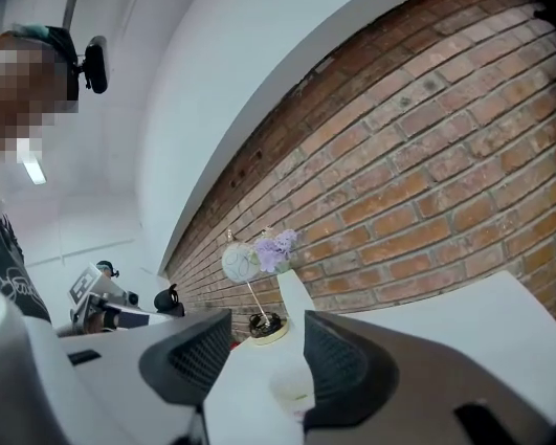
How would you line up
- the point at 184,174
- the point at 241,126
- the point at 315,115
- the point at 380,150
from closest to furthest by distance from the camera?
the point at 380,150, the point at 315,115, the point at 241,126, the point at 184,174

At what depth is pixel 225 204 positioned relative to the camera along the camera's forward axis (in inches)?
29.86

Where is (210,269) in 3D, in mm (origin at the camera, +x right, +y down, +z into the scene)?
(-457, 321, 993)

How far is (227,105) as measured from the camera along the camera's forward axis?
442mm

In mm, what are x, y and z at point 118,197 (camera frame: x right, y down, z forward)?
(-2921, -532, 2113)

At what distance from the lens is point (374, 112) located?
0.331 m

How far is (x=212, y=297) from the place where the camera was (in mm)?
1070

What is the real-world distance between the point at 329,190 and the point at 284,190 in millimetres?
156

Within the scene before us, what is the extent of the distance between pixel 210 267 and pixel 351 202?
943mm

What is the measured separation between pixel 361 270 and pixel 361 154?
1.011 feet

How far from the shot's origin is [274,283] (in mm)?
625

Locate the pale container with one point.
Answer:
(291,392)

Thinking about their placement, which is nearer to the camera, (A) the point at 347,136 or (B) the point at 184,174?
(A) the point at 347,136

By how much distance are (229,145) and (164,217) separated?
906 millimetres

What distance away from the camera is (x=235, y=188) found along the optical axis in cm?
69.4

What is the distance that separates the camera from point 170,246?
1216 mm

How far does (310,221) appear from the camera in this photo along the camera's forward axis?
49.0cm

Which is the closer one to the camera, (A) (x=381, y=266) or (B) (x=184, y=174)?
(A) (x=381, y=266)
